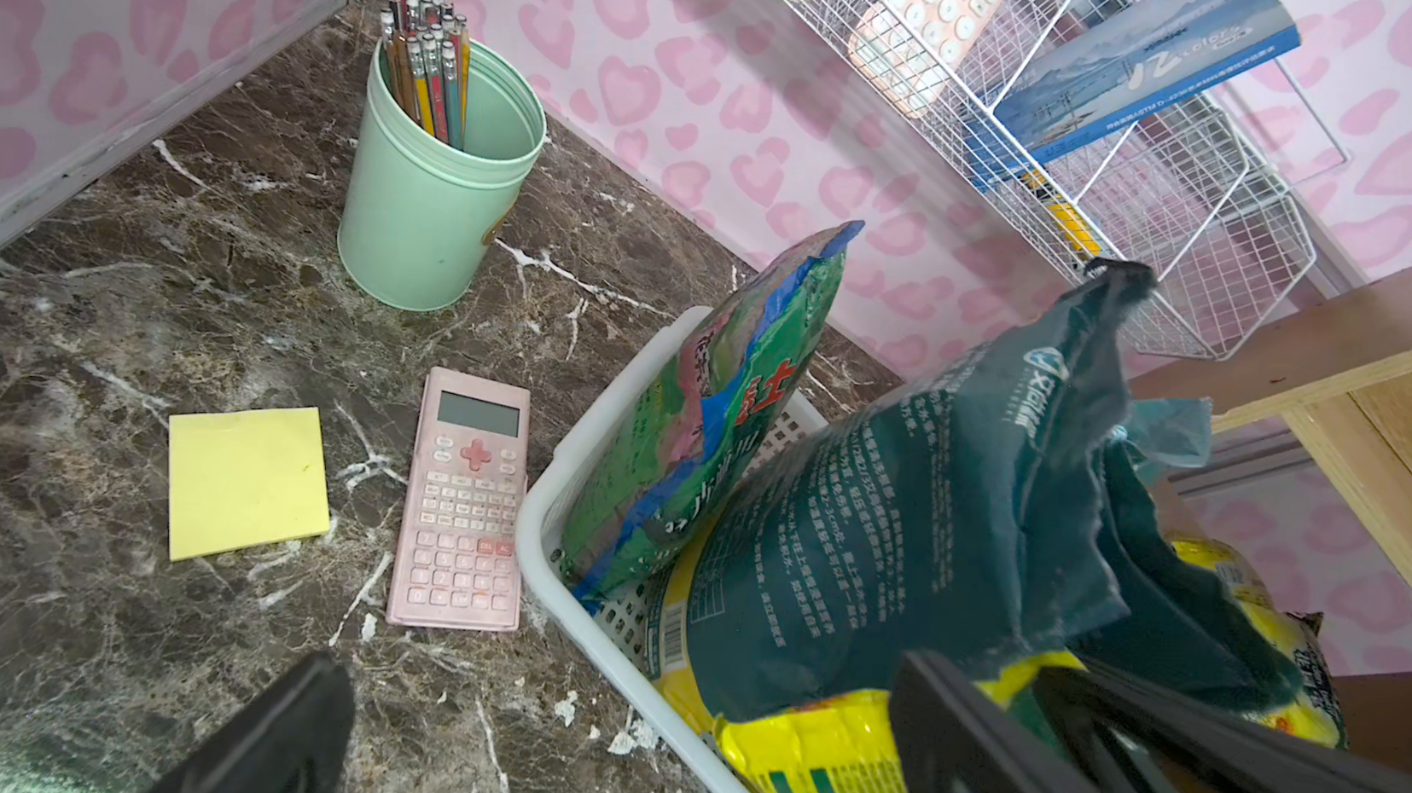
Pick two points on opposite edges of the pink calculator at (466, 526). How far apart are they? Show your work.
Actual span ≈ 15.8 cm
Opposite edges: (450, 626), (491, 381)
Span in pixels = sqrt((491 - 450)^2 + (626 - 381)^2) = 248 px
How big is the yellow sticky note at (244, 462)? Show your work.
Actual span ≈ 7.4 cm
Opposite edges: (241, 412), (250, 545)
Span in pixels = sqrt((250 - 241)^2 + (545 - 412)^2) = 133 px
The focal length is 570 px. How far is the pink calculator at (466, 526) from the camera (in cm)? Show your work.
Distance from the camera = focal length * actual span / span in pixels = 570 * 15.8 / 248 = 36.3 cm
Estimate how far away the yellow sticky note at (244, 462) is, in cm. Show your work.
Distance from the camera = focal length * actual span / span in pixels = 570 * 7.4 / 133 = 31.7 cm
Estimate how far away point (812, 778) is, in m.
0.26
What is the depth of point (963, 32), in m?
0.43
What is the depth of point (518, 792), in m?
0.34
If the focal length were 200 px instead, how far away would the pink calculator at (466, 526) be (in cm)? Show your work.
Distance from the camera = focal length * actual span / span in pixels = 200 * 15.8 / 248 = 12.7 cm
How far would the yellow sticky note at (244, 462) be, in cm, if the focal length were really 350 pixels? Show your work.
Distance from the camera = focal length * actual span / span in pixels = 350 * 7.4 / 133 = 19.5 cm
